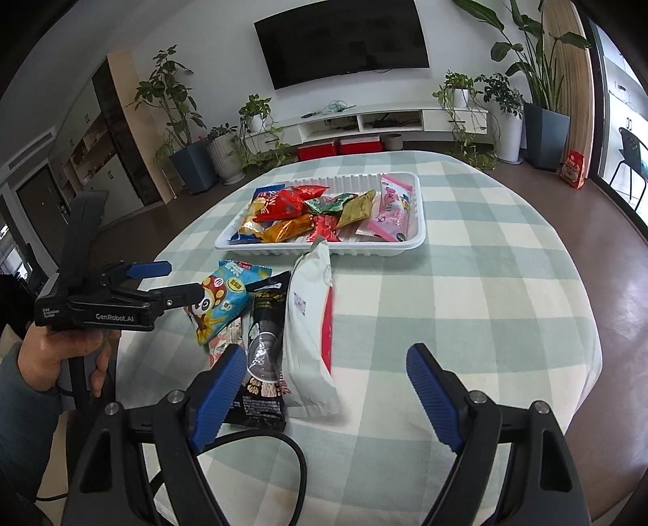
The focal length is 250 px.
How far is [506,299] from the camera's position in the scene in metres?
0.192

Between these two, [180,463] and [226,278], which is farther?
[226,278]

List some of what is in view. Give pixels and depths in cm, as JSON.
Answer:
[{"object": "black packet", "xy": [263, 356], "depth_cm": 17.7}]

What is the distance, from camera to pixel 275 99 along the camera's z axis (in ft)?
5.748

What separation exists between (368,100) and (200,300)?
220.6 centimetres

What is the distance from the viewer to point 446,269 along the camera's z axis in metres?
0.236

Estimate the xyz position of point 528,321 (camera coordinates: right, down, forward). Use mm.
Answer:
(183, 37, 168)

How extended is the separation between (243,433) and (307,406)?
0.061 metres

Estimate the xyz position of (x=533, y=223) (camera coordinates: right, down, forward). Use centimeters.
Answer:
(29.2, -8.2, 25.3)

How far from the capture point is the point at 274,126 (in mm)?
1784

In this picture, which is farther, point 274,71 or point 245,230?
point 274,71

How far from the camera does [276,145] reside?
1810 millimetres

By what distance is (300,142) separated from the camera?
1817 millimetres

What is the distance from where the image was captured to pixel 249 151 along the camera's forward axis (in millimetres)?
1906

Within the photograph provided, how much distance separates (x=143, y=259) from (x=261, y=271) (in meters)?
1.907

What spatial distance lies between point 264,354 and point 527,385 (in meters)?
0.210

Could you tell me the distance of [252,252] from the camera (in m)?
0.315

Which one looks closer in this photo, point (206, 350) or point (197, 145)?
point (206, 350)
